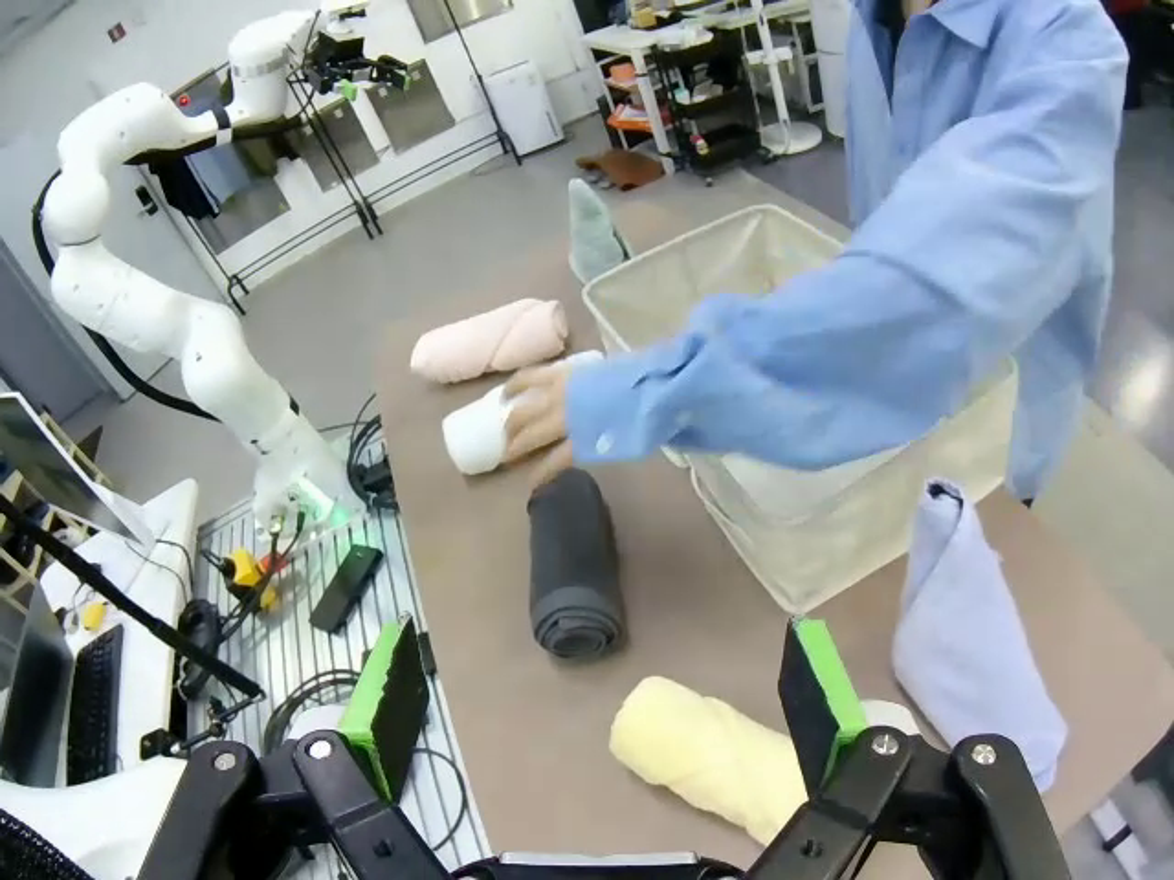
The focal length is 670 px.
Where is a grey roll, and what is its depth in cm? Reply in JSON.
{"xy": [576, 563], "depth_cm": 60.7}
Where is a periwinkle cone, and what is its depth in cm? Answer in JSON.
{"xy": [973, 642], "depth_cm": 40.1}
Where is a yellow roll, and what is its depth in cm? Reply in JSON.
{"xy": [707, 752], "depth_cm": 45.0}
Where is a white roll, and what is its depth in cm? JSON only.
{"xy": [474, 428], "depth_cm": 79.1}
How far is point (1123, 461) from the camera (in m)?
1.41
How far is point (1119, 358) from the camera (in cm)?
163.5
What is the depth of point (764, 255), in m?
0.85
